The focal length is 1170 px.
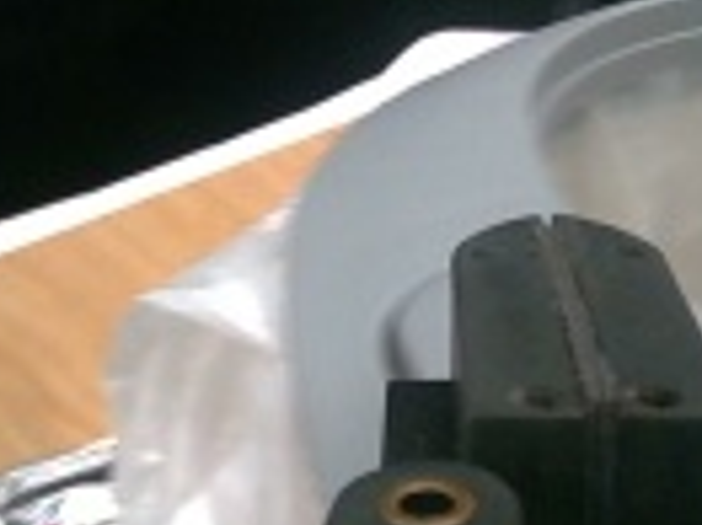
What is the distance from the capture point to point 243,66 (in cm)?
153.2

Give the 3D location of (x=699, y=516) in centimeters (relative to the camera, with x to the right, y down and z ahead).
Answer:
(2.4, 1.7, 7.7)

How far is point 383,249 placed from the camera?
14.4 centimetres

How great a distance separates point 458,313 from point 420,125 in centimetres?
7.5

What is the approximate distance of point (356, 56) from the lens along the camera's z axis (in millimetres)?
1635

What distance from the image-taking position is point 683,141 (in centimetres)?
20.7

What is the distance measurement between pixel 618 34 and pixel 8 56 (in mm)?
1241

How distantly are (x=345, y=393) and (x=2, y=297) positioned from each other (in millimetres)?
478

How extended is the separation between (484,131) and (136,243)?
453mm

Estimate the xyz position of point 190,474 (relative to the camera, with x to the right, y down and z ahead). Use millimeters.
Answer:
(-19, 26, 147)

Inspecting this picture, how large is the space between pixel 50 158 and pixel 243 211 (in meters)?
0.88

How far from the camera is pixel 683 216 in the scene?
0.697 ft

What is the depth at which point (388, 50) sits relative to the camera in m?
1.67

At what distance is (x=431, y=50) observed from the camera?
1703mm

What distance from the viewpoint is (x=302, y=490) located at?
0.10m

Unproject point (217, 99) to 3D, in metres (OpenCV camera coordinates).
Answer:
(-0.169, -0.212, 1.526)

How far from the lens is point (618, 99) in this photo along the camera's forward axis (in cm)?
19.8
